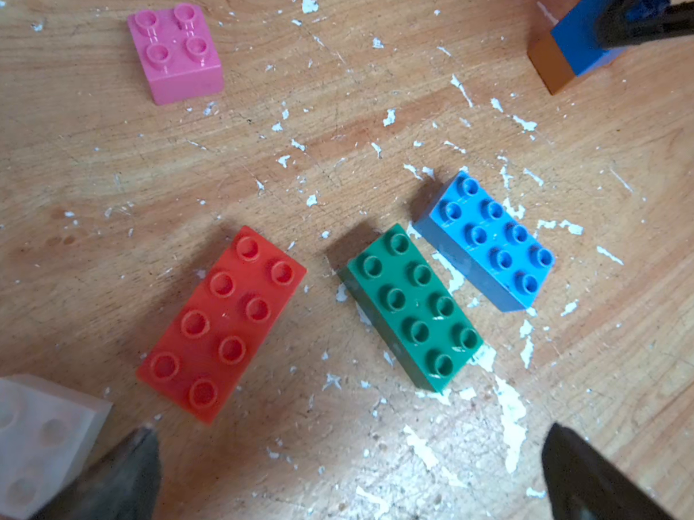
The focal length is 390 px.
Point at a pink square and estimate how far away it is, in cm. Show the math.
Location: (176, 50)
Edge pixels: (142, 64), (211, 40)
Apparent size = √((211 − 142)² + (64 − 40)²) = 73 px
True size ≈ 3.1 cm
Distance = focal length × true size / apparent size = 390 × 3.1 / 73 = 16.6 cm
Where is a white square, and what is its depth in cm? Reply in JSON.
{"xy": [27, 443], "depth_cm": 12.2}
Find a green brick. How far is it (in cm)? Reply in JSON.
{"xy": [399, 292], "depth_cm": 16.6}
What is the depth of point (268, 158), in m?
0.188
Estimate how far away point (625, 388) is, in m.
0.209
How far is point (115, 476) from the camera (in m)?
0.080
